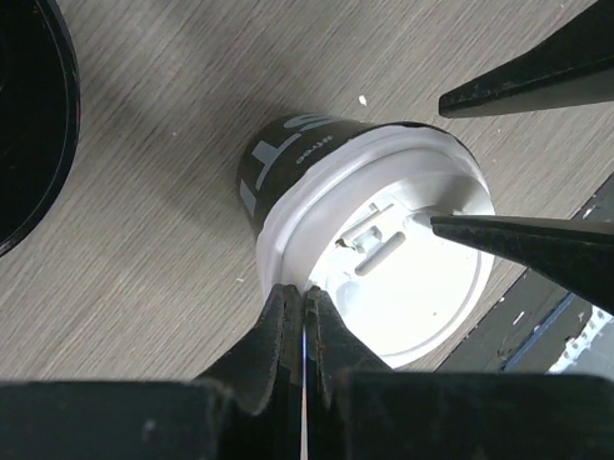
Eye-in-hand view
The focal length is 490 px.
Tell me if the spot at pixel (38,165) is farther away than the spot at pixel (502,181).
a) Yes
b) No
b
Tell me if the spot at pixel (3,93) is farther away than the spot at pixel (111,219).
a) No
b) Yes
a
Tell me if the spot at pixel (534,168) is farther away than the spot at pixel (114,199).
a) Yes
b) No
a
Give the depth of the spot at pixel (103,176) relative to the camera.
a) 0.116 metres
b) 0.219 metres
b
Distance of the spot at pixel (534,168) relative to the spot at pixel (502,181)? Report lengths in m.
0.027 metres
